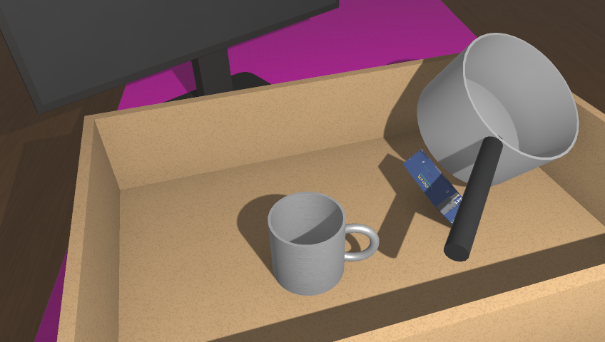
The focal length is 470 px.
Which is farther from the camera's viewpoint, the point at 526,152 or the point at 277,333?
the point at 526,152

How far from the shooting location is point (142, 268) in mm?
552

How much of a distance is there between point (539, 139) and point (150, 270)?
517 mm

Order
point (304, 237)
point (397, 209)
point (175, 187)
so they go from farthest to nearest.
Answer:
1. point (175, 187)
2. point (397, 209)
3. point (304, 237)

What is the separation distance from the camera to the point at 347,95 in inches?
26.54

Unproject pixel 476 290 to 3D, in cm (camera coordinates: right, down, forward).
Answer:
(18.9, 13.0, 51.4)

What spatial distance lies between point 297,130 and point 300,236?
0.182m

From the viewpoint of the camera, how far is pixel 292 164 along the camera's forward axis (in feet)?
2.277

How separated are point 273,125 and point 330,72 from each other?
29.7 cm

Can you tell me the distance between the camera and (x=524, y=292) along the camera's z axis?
1.219 ft

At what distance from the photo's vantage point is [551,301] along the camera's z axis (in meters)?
0.377

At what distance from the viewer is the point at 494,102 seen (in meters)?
0.670

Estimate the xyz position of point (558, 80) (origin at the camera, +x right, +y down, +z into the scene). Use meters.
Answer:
(0.324, -0.115, 0.599)

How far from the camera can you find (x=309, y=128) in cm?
69.1

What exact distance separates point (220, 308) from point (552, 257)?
0.380 metres

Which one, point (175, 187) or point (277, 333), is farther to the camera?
point (175, 187)

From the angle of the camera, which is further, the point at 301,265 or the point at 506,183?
the point at 506,183

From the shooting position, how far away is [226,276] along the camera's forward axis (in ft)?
1.767

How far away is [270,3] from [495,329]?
1.965ft

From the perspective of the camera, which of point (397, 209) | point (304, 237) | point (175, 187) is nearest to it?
point (304, 237)

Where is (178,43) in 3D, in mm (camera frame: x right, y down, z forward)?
(-183, -189, 698)

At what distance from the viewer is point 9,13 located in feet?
1.778

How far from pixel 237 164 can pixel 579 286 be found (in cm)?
45.9
